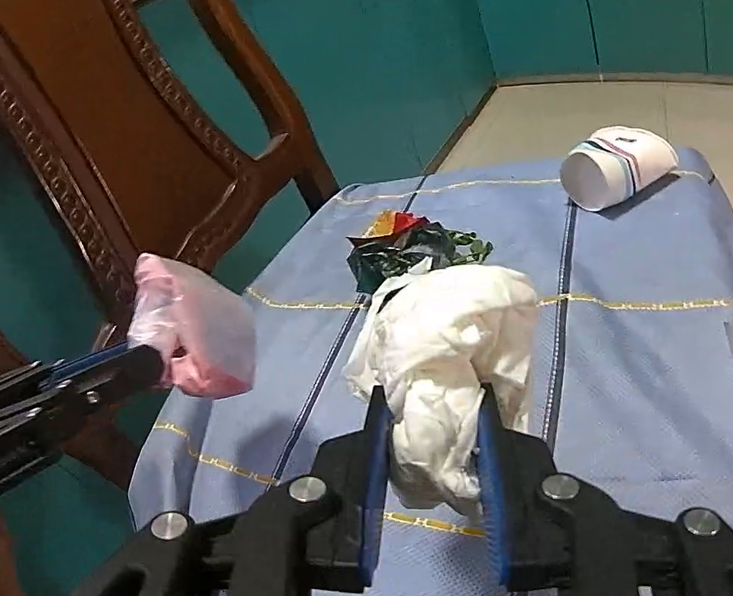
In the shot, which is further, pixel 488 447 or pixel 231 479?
pixel 231 479

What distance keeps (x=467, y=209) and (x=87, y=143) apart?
1.092ft

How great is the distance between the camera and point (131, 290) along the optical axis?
0.323m

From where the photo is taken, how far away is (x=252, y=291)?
0.441m

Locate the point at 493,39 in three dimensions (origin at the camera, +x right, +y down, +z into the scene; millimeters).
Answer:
(461, -996, 1556)

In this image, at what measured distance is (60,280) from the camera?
1.391 ft

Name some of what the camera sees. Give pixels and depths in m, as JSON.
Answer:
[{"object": "toppled paper cup", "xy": [618, 165], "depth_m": 0.313}, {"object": "blue tablecloth", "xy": [633, 397], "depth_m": 0.224}, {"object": "crumpled white tissue wad", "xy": [451, 367], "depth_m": 0.113}]

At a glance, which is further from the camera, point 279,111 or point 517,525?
point 279,111

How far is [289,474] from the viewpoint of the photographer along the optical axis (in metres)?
0.284

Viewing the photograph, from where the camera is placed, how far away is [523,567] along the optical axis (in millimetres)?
61

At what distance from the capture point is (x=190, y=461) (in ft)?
1.022

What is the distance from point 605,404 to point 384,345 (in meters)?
0.170

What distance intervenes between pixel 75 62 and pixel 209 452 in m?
0.321

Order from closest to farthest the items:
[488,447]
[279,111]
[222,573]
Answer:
[222,573] → [488,447] → [279,111]

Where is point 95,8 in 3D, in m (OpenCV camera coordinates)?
(-0.246, -0.240, 0.295)

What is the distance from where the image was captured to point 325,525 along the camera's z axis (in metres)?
0.075

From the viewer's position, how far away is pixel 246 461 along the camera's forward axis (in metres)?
0.303

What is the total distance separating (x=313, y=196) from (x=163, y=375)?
35.4 cm
